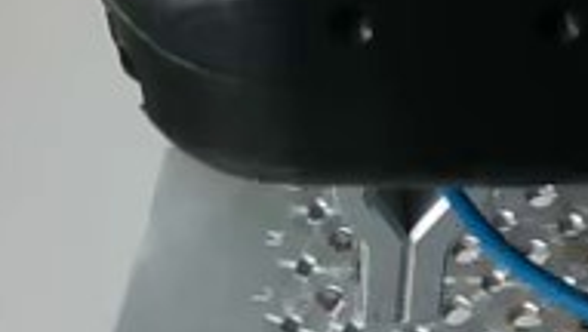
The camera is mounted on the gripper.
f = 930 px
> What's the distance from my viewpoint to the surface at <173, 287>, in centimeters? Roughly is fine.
31 cm
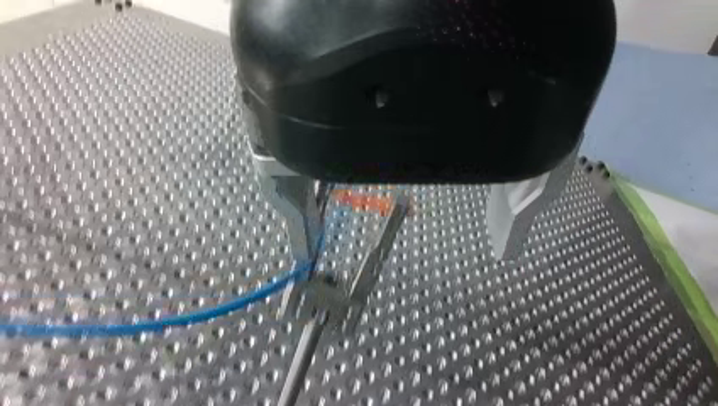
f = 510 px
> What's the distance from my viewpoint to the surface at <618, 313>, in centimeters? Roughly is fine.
49 cm
